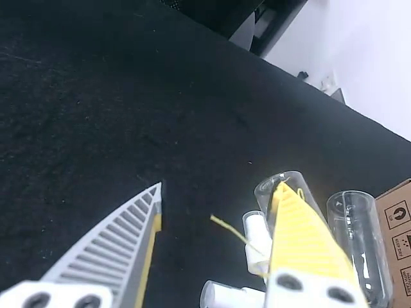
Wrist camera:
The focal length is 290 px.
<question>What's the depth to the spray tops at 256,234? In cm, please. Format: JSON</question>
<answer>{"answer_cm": 20.6}</answer>
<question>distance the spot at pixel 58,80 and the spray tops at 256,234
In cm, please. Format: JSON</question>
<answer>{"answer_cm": 19.1}</answer>
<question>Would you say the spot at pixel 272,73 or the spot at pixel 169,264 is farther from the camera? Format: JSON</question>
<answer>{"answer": "spot at pixel 272,73"}</answer>
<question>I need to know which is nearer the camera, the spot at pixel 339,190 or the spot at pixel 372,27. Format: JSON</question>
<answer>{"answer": "spot at pixel 339,190"}</answer>
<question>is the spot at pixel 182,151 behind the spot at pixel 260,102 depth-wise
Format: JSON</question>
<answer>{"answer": false}</answer>
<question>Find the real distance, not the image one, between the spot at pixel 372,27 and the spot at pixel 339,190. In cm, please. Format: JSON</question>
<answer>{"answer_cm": 139.5}</answer>
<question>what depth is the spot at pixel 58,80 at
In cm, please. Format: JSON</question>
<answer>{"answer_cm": 23.0}</answer>
